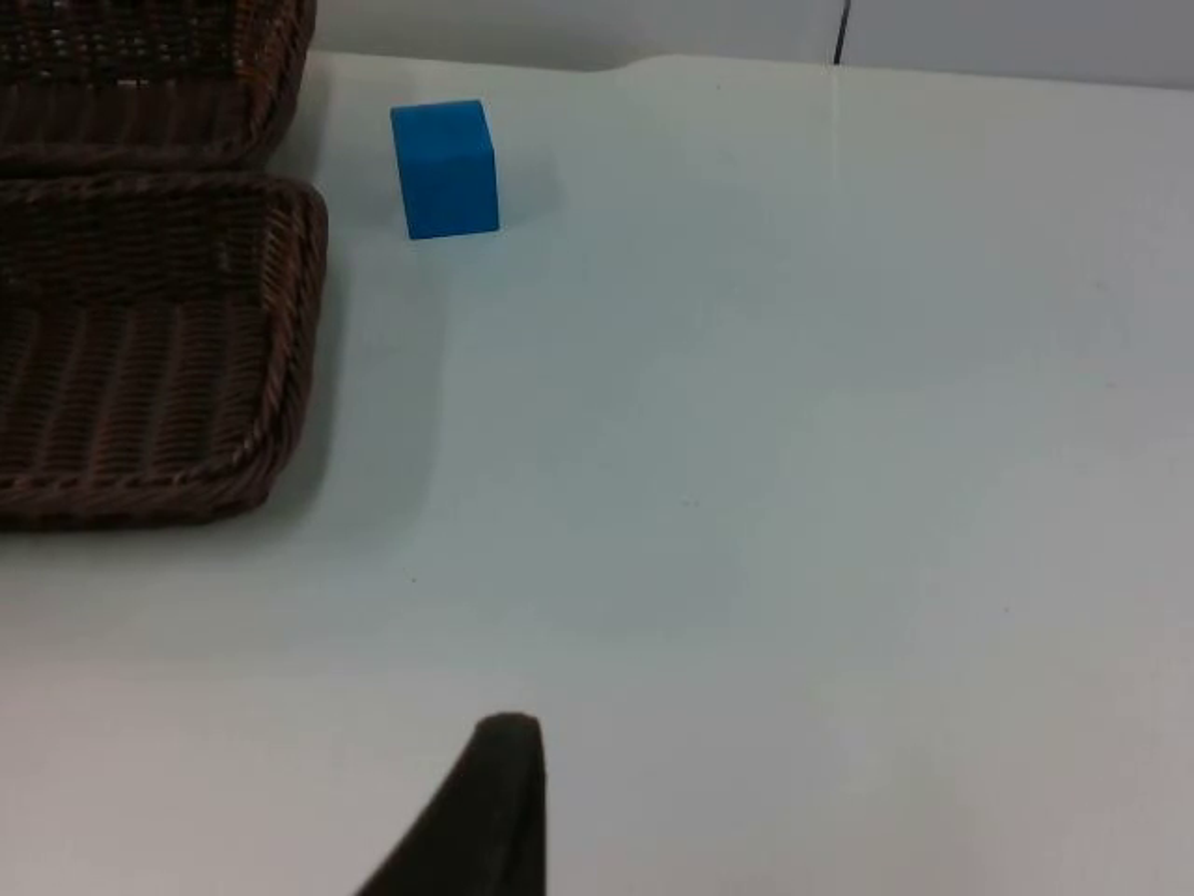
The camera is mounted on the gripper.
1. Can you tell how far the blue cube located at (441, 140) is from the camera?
around 58.3 centimeters
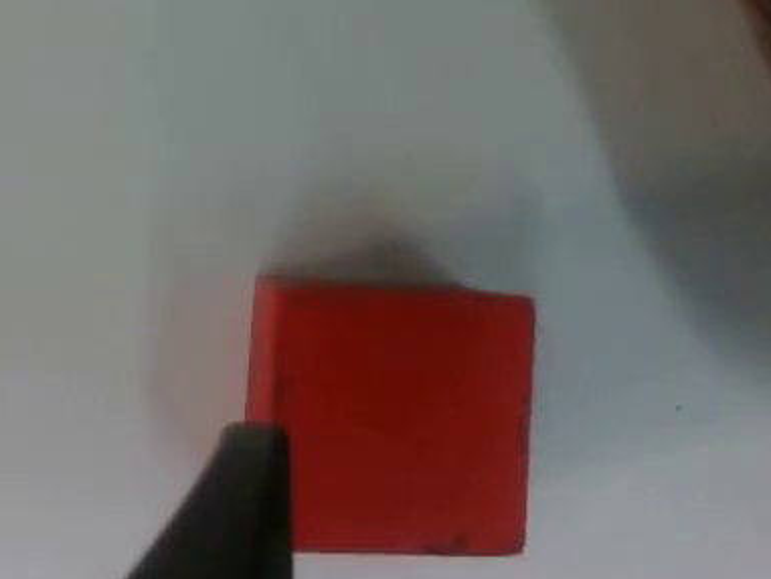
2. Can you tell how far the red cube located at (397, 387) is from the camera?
around 22.4 centimeters
